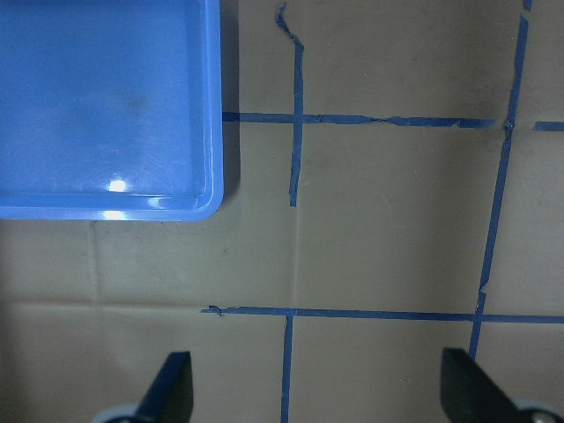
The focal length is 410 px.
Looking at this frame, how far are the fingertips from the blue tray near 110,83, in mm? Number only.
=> 410
